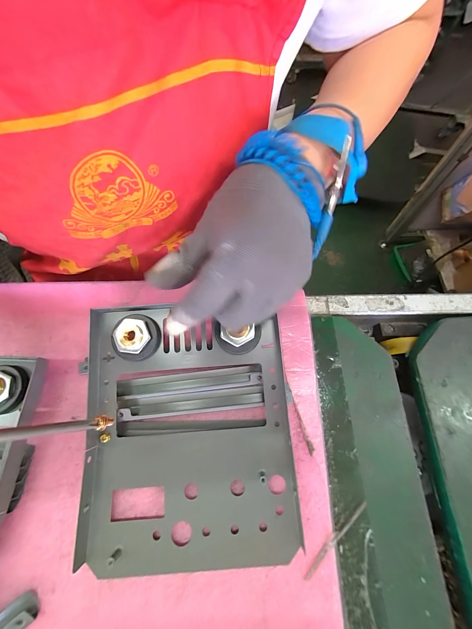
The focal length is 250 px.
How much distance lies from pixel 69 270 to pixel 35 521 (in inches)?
8.03

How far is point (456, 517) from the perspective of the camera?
0.190m

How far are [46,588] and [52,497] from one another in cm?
5.3

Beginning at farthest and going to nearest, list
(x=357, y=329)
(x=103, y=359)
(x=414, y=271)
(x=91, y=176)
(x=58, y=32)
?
1. (x=414, y=271)
2. (x=357, y=329)
3. (x=103, y=359)
4. (x=91, y=176)
5. (x=58, y=32)

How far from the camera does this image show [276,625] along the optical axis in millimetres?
166

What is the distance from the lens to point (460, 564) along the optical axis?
0.186m

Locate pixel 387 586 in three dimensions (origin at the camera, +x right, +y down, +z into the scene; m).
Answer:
(0.107, 0.192, 0.176)

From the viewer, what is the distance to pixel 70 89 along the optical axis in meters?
0.128

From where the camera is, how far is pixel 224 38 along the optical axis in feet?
0.463

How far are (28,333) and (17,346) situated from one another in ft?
0.046

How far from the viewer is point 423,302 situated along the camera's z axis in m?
0.258

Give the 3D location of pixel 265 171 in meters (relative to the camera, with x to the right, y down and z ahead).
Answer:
(0.019, -0.089, 0.157)

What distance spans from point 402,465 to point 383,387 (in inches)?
2.37

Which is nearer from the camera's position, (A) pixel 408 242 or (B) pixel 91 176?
(B) pixel 91 176

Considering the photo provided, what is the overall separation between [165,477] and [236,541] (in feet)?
0.219

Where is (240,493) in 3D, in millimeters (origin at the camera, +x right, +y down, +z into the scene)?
(3, 133, 185)

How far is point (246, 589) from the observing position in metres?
0.173

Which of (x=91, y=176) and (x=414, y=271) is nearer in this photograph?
(x=91, y=176)

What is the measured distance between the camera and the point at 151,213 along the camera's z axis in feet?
0.617

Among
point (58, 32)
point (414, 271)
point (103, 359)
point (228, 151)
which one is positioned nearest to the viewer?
point (58, 32)

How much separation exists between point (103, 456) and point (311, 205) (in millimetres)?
240

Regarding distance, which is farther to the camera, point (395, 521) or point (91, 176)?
point (395, 521)

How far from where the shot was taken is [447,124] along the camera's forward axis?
1.406 m
